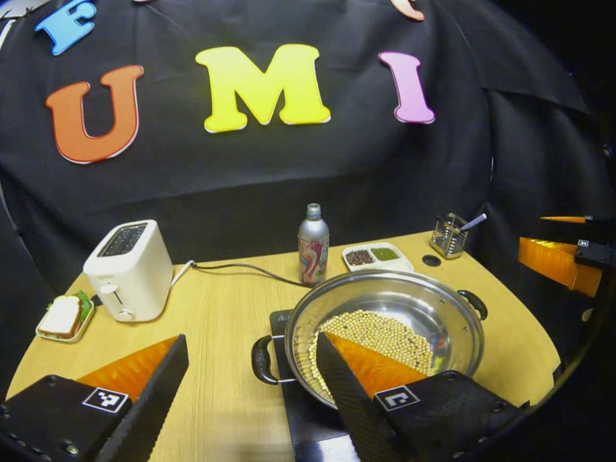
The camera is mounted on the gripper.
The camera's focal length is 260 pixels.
please estimate depth for the divided dish seen at (377,256)
Roughly is fine. Spell it out.
Answer:
five hundred eighty millimetres
please estimate depth for the plate seen at (71,340)
Roughly is fine. Spell it out.
Answer:
two hundred seventy millimetres
please estimate depth for the white toaster seen at (131,270)
Roughly is fine. Spell it out.
Answer:
three hundred thirty-three millimetres
please estimate depth for the metal bottle seen at (313,244)
Roughly is fine. Spell it out.
Answer:
four hundred seventy-three millimetres
please estimate depth for the surface at (289,146)
Roughly is fine. Spell it out.
Answer:
six hundred thirty-six millimetres
